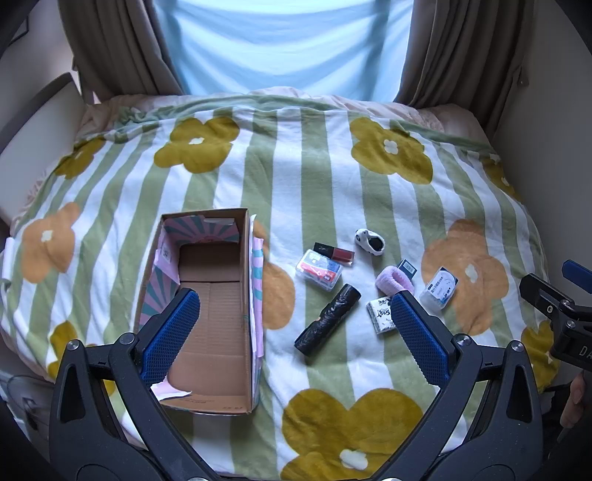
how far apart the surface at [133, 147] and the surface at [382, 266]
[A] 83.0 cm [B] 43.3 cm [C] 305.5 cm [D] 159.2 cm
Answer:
[A] 83.0 cm
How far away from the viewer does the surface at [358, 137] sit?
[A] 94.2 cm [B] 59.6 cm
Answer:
[B] 59.6 cm
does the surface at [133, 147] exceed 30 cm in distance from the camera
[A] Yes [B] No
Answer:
[A] Yes
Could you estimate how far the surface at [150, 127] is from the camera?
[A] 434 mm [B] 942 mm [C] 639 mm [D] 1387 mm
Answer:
[C] 639 mm
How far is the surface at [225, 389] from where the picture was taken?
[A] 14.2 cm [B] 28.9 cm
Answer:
[B] 28.9 cm
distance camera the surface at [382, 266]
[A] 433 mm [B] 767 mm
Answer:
[A] 433 mm
